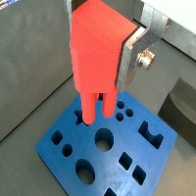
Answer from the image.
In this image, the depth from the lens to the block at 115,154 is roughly 33.1 centimetres.
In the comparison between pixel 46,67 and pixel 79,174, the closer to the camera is pixel 79,174.
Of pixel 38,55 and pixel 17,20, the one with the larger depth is pixel 38,55.
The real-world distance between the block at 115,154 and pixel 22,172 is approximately 21.6 centimetres.
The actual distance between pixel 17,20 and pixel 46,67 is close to 12.5 centimetres.
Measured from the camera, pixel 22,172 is 35.0 centimetres away.
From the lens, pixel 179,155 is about 38.9 centimetres away.
